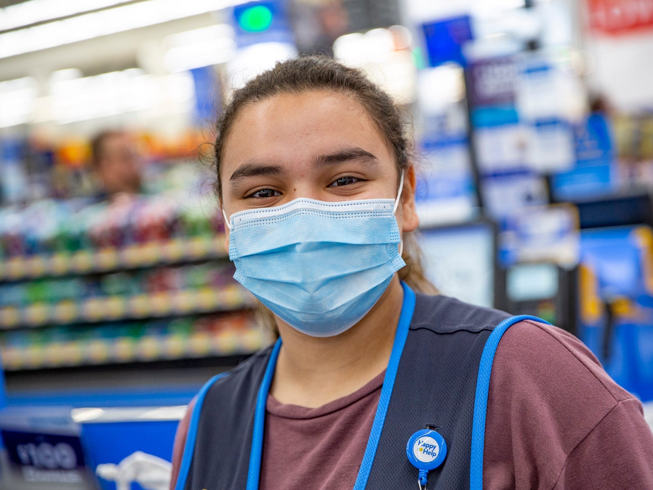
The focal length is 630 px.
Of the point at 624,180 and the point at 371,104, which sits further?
the point at 624,180

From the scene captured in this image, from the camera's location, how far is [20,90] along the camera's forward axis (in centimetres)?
1535

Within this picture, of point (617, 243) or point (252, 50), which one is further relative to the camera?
point (252, 50)

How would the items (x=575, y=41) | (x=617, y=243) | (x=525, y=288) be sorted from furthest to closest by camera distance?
1. (x=575, y=41)
2. (x=617, y=243)
3. (x=525, y=288)

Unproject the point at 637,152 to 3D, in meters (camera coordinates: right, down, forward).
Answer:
(3.84, -1.14, 7.73)

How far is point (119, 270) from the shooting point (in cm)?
518

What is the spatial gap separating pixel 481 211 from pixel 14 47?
34.9ft

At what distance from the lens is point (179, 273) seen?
4879 millimetres

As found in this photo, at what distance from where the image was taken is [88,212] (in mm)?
5172

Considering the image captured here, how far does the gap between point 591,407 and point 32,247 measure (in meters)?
5.25

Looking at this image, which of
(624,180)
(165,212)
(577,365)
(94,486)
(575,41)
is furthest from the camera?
(575,41)

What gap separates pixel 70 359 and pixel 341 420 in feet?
15.9

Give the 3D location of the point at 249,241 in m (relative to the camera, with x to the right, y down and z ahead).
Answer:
(-0.16, -0.01, 1.32)

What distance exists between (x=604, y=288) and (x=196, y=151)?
2.12 metres

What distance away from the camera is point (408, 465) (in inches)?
41.5

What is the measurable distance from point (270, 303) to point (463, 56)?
11.1 ft

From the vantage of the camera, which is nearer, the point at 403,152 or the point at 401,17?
the point at 403,152

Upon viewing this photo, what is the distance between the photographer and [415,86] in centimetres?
590

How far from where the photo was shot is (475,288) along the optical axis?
8.93 ft

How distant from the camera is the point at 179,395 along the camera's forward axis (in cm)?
457

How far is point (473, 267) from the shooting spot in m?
2.73

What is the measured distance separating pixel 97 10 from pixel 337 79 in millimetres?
9958

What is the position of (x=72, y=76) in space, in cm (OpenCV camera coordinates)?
(-596, -395, 1470)
